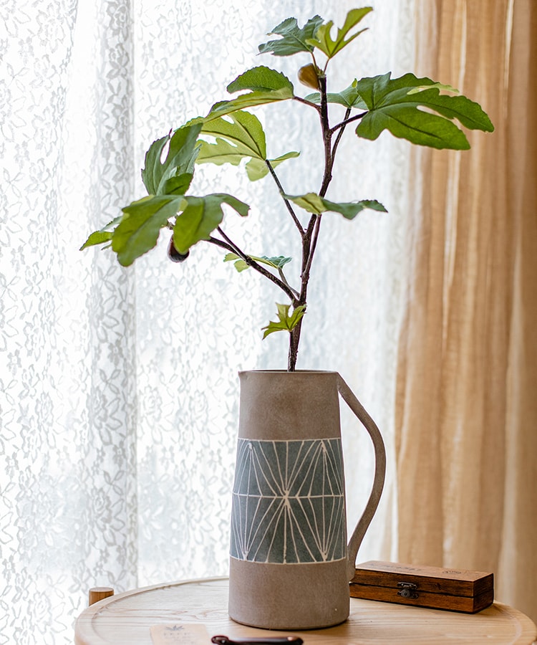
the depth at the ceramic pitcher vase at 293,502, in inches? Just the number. 54.9
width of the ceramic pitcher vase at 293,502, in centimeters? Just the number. 15.6
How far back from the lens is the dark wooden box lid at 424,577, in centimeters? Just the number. 153.9
